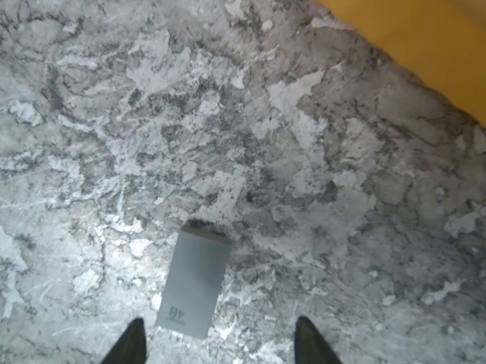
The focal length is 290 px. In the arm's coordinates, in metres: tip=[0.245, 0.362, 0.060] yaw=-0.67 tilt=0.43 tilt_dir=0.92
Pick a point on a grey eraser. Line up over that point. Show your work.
Grey eraser: at (196, 272)
Where the gripper would land: (224, 287)
Gap right in the image ≈ -0.014 m
Gap up in the image ≈ 0.006 m
Image right, in the arm's axes = (cos(yaw), sin(yaw)) = (cos(-0.67), sin(-0.67)) = (0.784, -0.621)
Image up, in the arm's axes = (-sin(yaw), cos(yaw)) = (0.621, 0.784)
Move = gap right × image right + gap up × image up = -0.014 × (0.784, -0.621) + 0.006 × (0.621, 0.784) = (-0.007, 0.013) m
Target = tip + move = (0.245, 0.362) + (-0.007, 0.013) = (0.238, 0.375) m
Length of the move = √((-0.007)² + 0.013²) = 0.015 m
Already lined up (within 0.02 m)? 0.015 < 0.02, so yes
